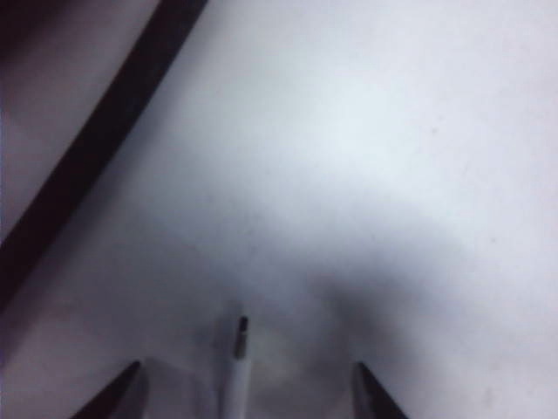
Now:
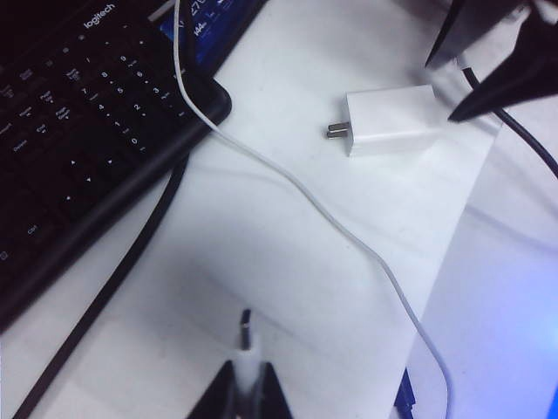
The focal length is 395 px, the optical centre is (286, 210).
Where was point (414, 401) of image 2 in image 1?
out of view
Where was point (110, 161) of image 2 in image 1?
out of view
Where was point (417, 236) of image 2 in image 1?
out of view
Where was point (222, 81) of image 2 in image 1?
out of view
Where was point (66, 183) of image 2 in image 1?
out of view
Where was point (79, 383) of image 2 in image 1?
out of view
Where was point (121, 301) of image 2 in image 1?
[78, 275]
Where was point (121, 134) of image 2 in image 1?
out of view
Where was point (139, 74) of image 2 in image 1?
out of view
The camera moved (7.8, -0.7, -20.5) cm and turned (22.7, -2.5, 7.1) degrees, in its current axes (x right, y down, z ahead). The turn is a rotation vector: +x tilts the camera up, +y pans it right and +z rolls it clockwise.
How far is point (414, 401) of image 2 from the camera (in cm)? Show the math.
Same point in image 1: out of view, so can't triangulate
Depth ≈ 31.2 cm
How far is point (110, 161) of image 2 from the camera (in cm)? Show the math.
Same point in image 1: out of view, so can't triangulate
Depth ≈ 28.8 cm
